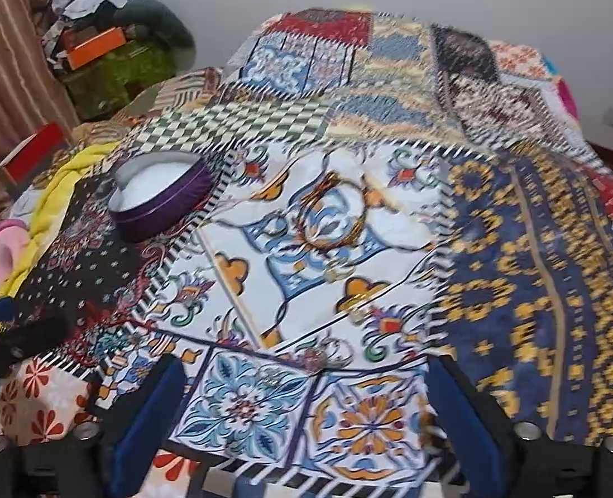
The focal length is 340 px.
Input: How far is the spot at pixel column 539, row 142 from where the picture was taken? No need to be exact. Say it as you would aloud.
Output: Forty-three centimetres
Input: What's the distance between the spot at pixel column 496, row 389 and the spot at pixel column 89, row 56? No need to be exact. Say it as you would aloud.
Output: One hundred seventy-five centimetres
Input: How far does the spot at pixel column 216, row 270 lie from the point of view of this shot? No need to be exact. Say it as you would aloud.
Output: Twenty-four centimetres
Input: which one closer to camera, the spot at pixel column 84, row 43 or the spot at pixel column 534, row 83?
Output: The spot at pixel column 534, row 83
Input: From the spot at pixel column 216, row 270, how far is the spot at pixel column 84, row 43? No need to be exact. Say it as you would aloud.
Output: One hundred fifty-eight centimetres
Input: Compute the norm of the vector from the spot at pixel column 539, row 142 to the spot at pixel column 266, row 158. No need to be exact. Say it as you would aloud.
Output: Forty-three centimetres
